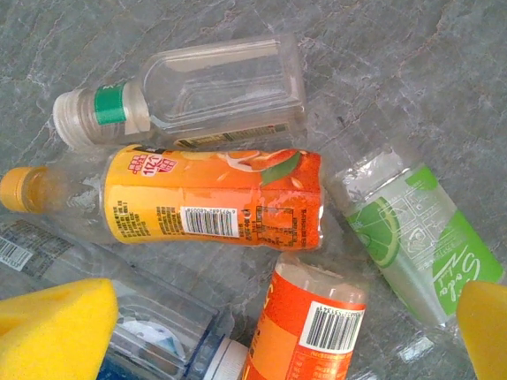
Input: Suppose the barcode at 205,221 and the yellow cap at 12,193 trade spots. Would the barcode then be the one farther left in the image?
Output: yes
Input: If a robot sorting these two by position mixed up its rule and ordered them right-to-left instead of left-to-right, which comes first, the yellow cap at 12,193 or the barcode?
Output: the barcode
